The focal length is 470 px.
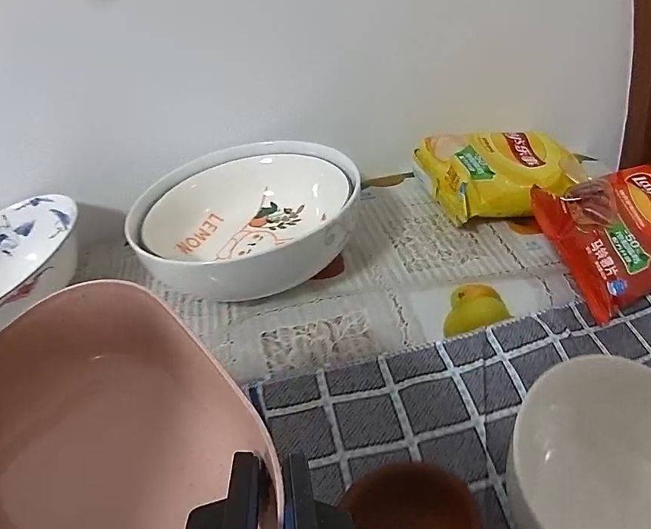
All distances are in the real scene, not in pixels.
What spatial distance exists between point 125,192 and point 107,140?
61mm

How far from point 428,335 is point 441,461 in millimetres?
100

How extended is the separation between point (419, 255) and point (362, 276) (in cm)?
5.6

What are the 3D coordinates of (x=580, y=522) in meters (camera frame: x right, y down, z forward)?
(0.139, 0.125, 0.191)

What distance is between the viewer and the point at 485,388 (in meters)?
0.280

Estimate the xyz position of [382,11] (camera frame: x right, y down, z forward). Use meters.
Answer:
(0.062, -0.255, 0.418)

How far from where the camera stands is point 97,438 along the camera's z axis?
0.472 feet

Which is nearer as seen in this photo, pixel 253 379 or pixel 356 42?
pixel 253 379

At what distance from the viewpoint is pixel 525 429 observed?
19.7cm

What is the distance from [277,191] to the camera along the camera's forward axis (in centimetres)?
45.4

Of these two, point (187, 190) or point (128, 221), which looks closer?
point (128, 221)

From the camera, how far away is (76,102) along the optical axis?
1.294ft

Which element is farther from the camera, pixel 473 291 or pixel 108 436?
pixel 473 291

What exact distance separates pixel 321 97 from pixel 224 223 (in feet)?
0.531

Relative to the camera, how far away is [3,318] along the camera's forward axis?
0.308 metres

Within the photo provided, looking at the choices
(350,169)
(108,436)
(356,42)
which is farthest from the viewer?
(356,42)

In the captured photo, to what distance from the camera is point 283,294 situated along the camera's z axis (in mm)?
371

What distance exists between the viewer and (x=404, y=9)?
0.421 m

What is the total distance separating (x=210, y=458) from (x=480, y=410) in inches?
7.50

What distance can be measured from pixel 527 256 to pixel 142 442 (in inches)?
13.72

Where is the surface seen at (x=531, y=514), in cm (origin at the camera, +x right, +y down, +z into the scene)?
(9.0, 9.9, 16.1)

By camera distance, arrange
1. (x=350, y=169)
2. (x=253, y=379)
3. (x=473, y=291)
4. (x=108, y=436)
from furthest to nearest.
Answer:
(x=350, y=169)
(x=473, y=291)
(x=253, y=379)
(x=108, y=436)

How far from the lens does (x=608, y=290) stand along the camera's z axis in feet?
0.977
